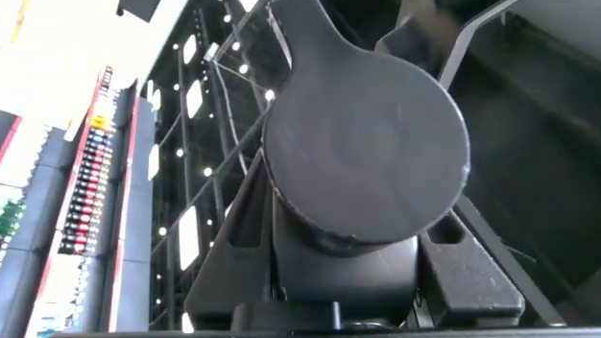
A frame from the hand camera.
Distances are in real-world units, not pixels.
The estimated distance from pixel 52,98 to pixel 584,218 is 3.09 m.
Comparing how far pixel 559,204 and pixel 43,98 are from the camera, the nearer is pixel 43,98.
Going straight from pixel 43,98 to pixel 574,189 covers 3.09 m.
Pixel 52,98 sits 0.89 m from the camera.
Pixel 562,199 appears at a camera distance of 2.30 m.
